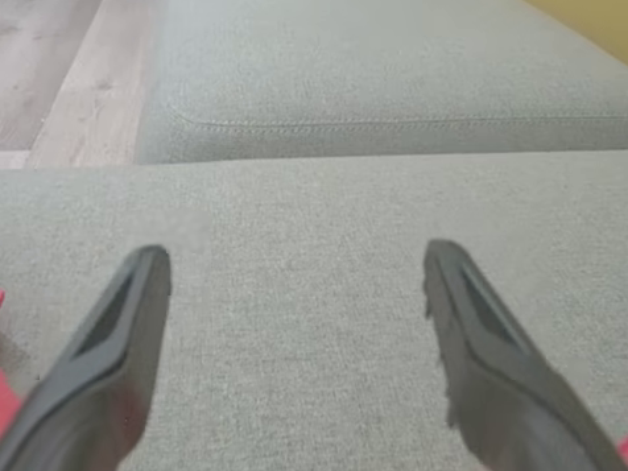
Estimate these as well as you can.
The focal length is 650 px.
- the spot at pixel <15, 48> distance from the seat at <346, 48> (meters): 1.372
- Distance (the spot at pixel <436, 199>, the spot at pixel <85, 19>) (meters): 1.888
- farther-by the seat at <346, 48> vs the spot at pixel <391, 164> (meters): 0.232
